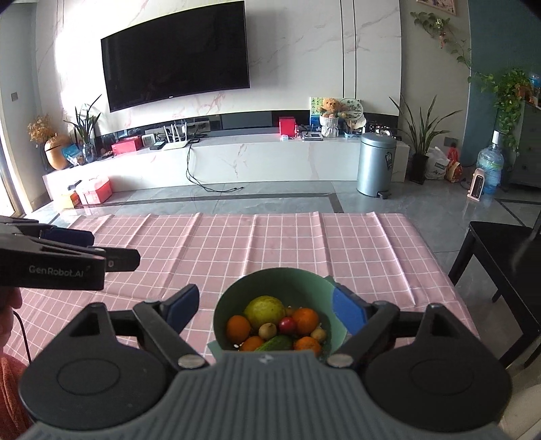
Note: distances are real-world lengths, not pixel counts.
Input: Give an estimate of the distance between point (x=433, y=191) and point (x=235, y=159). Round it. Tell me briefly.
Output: I'd say 1.6 m.
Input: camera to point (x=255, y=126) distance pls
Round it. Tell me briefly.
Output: Around 1.9 m.
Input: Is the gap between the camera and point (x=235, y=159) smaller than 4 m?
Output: yes
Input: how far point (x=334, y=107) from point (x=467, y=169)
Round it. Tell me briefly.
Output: Straight line: 1.5 m.
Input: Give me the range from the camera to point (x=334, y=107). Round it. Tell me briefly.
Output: 1.7 m from the camera.
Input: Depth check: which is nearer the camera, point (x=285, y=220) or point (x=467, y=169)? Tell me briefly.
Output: Going with point (x=285, y=220).
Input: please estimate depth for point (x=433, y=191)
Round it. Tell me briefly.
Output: The depth is 1.7 m.
